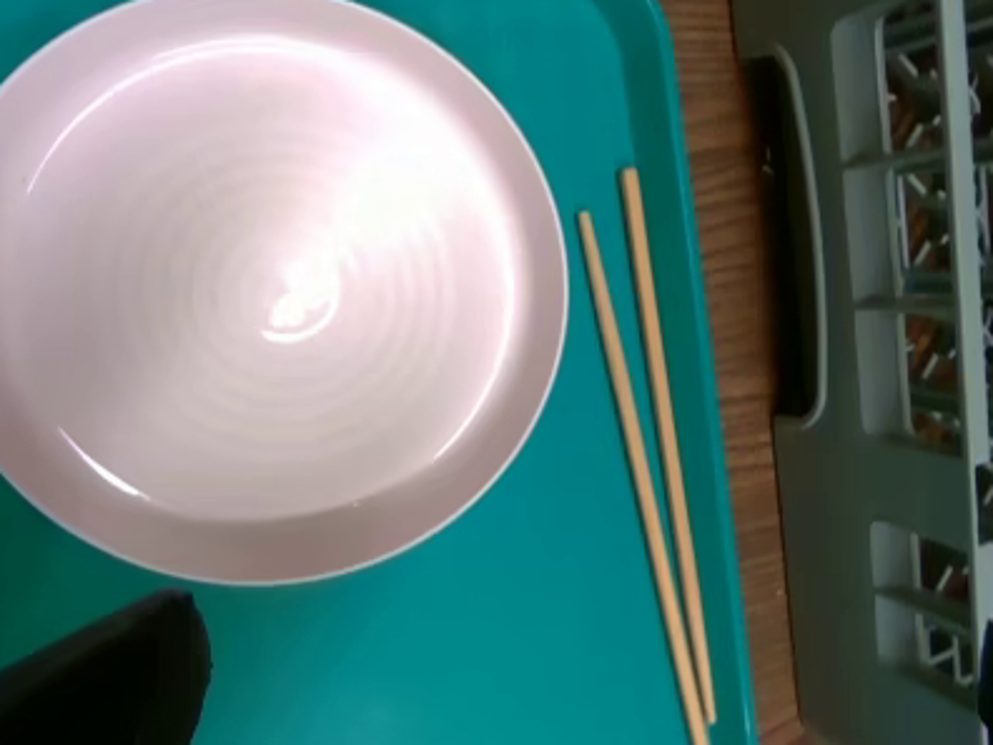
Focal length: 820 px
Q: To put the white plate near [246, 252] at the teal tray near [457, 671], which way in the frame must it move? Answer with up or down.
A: Down.
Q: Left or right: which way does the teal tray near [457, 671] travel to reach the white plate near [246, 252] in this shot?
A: Left.
